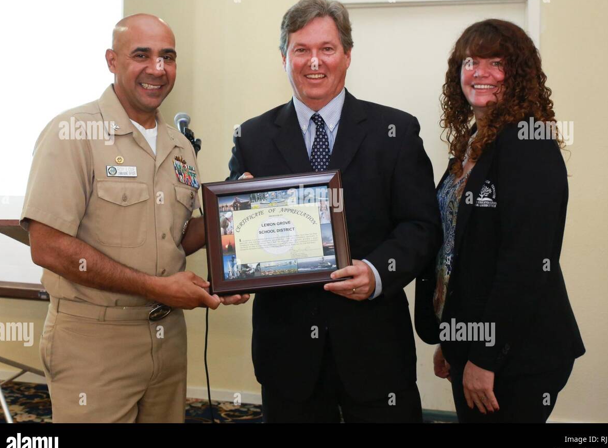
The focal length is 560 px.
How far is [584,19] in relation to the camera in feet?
10.1

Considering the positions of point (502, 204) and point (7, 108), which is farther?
point (7, 108)

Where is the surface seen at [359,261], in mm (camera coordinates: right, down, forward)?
(157, 106, 1592)

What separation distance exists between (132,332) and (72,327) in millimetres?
172

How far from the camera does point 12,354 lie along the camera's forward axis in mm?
3986

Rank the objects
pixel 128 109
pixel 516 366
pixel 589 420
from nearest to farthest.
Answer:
pixel 516 366
pixel 128 109
pixel 589 420

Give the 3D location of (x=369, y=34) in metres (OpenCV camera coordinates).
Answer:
(0.40, -1.14, 3.38)

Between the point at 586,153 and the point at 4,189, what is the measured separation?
3.48 metres

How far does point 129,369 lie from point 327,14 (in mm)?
1238

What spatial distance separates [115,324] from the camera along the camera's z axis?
1.73 meters

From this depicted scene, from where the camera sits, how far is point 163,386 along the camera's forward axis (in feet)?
6.08

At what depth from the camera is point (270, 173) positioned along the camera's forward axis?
1.74 metres

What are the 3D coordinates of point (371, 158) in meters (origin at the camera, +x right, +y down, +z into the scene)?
(0.20, -0.19, 1.66)

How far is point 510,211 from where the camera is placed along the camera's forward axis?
5.13 feet

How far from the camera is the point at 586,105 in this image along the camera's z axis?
10.2 feet

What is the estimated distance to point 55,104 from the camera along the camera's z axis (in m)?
3.40

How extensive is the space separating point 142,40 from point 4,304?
2.91 metres

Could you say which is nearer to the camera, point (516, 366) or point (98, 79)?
point (516, 366)

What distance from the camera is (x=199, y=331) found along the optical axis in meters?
3.66

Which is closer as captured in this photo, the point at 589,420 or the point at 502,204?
the point at 502,204

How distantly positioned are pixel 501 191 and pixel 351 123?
1.59 feet

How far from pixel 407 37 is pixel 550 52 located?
81 cm

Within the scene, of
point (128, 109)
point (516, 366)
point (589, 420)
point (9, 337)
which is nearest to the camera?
point (516, 366)
